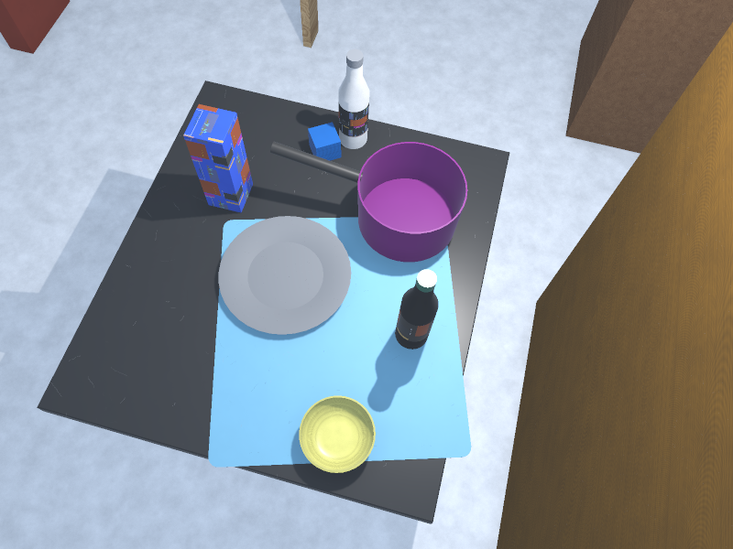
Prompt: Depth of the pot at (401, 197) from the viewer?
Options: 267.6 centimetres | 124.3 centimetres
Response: 124.3 centimetres

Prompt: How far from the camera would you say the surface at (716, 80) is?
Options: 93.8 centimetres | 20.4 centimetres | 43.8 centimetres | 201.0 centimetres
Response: 93.8 centimetres

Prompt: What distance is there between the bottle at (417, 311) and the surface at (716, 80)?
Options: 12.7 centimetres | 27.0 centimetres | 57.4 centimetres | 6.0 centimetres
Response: 57.4 centimetres

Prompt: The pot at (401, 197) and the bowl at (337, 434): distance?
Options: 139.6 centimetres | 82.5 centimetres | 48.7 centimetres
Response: 48.7 centimetres

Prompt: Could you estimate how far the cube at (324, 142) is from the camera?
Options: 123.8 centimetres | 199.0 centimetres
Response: 123.8 centimetres

